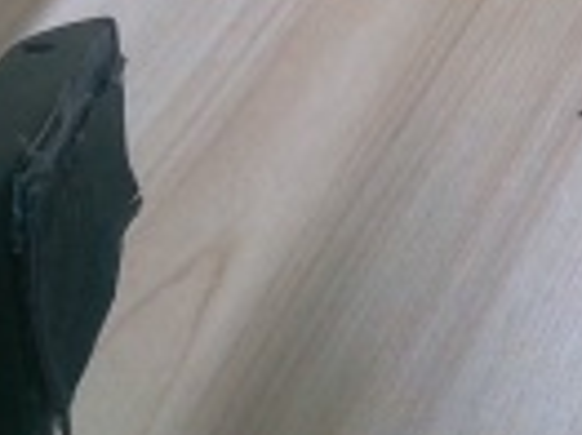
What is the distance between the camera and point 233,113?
0.16 metres

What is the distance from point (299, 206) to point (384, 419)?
3.6 centimetres

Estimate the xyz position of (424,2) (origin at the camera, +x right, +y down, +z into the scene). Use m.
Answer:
(0.025, -0.040, 0.174)

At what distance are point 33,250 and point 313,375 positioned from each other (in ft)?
0.27

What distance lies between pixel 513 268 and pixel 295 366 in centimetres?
4.0

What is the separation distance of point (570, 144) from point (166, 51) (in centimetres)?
7.3

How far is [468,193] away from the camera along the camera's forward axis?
0.17 m

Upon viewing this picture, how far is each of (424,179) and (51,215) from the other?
0.10m

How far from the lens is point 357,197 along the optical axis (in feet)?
0.53

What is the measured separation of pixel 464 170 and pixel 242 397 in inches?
2.10

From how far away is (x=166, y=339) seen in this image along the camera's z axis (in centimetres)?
15.3

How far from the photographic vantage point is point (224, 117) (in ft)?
0.54

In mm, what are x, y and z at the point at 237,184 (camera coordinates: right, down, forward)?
(-9, -6, 161)

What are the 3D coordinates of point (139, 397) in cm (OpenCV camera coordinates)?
(-2.3, 2.7, 15.0)

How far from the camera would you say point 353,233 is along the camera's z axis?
16.1 centimetres

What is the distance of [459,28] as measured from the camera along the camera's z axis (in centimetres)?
17.3

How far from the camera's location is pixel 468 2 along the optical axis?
17.5 centimetres

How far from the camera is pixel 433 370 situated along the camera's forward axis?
0.513ft
